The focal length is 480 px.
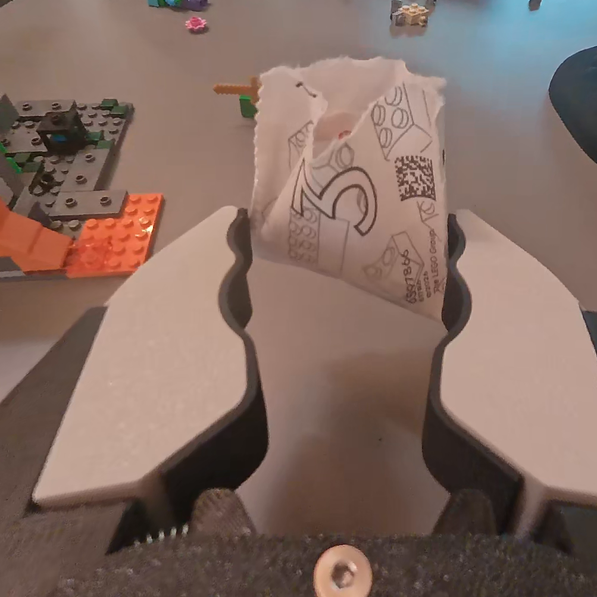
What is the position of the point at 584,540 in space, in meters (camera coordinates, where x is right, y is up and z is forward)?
(0.034, -0.028, 0.056)

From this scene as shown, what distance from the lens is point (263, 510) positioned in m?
0.162

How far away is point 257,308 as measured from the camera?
204 millimetres

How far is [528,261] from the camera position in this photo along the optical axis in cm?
10.0

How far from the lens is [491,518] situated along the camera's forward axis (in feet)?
0.192

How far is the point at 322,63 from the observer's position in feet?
0.371

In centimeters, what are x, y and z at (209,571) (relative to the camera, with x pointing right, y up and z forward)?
(-0.9, -2.7, 5.4)

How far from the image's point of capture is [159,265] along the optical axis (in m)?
0.105

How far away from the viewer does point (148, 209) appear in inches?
9.22

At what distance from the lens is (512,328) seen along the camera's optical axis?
0.084 meters

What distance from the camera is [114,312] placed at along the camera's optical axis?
0.306ft
